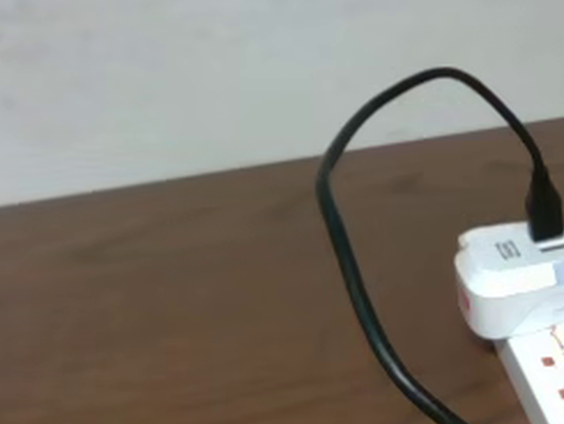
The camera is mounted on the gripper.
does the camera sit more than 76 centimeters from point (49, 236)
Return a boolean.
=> False
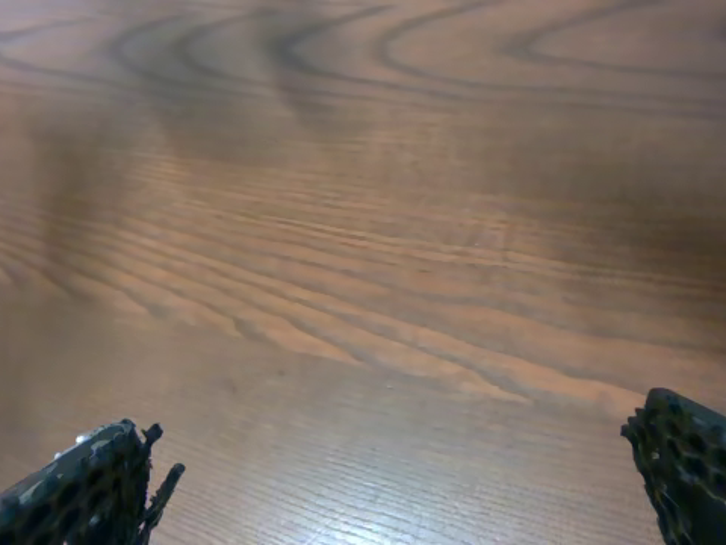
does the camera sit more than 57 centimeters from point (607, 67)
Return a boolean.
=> False
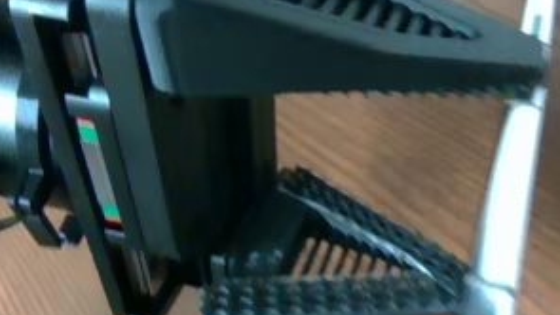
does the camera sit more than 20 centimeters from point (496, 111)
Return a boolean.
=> True
